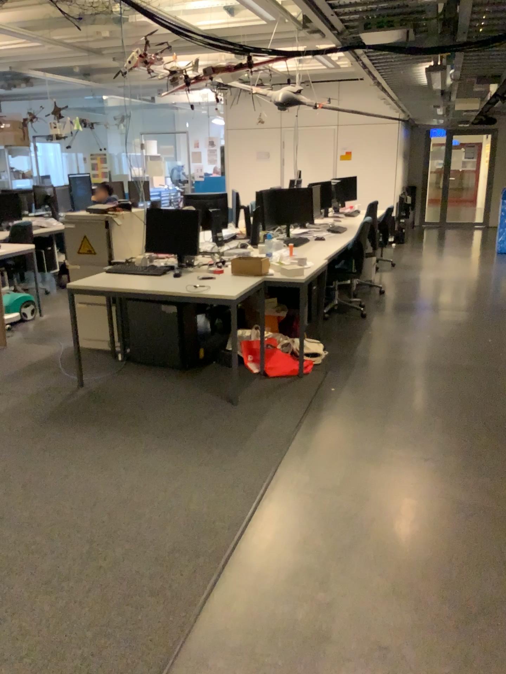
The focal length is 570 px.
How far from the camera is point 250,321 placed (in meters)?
4.13

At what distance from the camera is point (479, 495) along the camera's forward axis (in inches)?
102

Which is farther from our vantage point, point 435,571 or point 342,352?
point 342,352

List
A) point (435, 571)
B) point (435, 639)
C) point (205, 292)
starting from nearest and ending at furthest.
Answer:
point (435, 639), point (435, 571), point (205, 292)

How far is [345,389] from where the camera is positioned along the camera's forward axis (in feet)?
12.7

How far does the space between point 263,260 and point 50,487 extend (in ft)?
7.33

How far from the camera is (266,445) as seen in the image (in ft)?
10.2

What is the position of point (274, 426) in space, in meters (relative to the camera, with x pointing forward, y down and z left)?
(3.33, 0.57, -0.13)

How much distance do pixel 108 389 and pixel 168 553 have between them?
1.82 m

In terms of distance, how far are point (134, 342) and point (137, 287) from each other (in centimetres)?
74

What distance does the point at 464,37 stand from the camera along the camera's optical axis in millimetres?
3070

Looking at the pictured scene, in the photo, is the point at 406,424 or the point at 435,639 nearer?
the point at 435,639

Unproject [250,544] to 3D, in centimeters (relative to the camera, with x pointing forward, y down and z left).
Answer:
(230, 88, 1)

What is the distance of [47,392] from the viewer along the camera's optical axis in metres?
3.84

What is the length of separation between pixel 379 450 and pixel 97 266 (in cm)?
262

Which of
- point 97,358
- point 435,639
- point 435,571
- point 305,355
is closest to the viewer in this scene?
point 435,639

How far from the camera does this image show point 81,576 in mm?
2119

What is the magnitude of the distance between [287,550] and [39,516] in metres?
1.10

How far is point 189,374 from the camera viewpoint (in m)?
4.15

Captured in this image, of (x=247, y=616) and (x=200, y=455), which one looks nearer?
(x=247, y=616)

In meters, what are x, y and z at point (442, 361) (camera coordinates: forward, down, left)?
(4.34, 0.24, -1.47)

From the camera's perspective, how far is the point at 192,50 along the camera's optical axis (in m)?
3.63

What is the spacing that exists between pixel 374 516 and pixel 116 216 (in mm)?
3165
